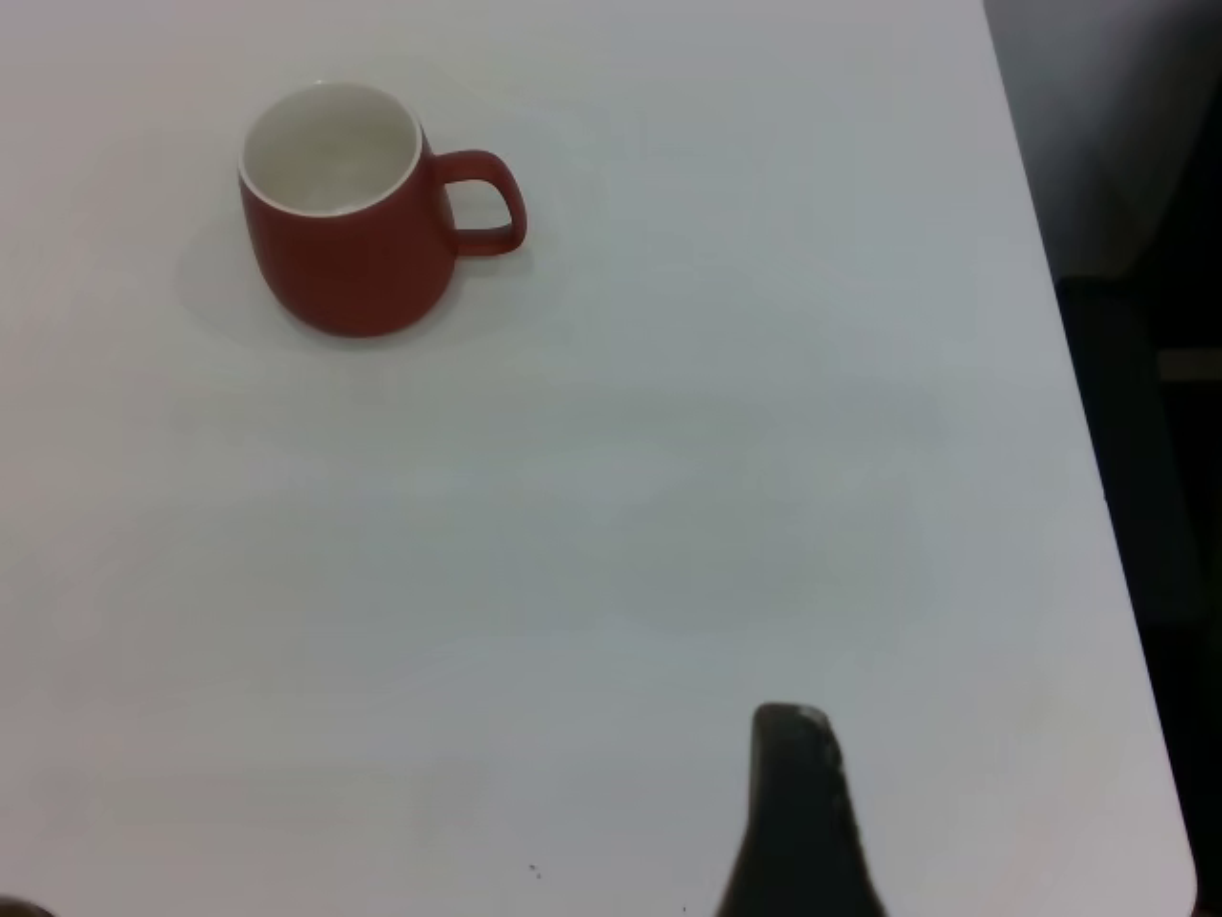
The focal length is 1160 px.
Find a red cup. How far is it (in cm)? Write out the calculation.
Pixel: (350, 218)
Opposite edges: (292, 94), (439, 297)
Size in pixels = sqrt((439 - 292)**2 + (297 - 94)**2) = 251 px
Physical size ~ 11.2 cm
Depth = focal length * physical size / size in pixels = 1160 * 11.2 / 251 = 51.8 cm
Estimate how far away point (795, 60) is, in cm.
64.1
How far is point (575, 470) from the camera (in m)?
0.52
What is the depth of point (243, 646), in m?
0.48
